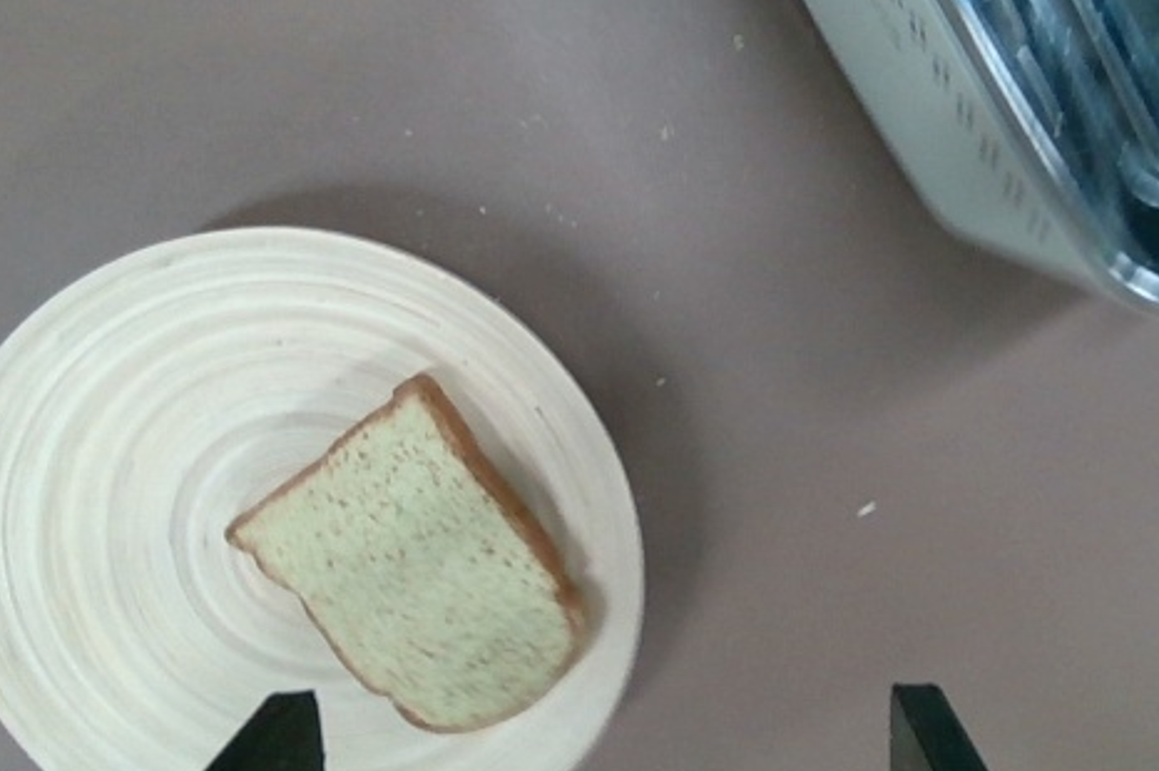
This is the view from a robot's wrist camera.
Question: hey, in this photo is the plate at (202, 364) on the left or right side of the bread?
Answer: left

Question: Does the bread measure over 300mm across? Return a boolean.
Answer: false

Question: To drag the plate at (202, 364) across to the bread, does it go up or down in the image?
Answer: down

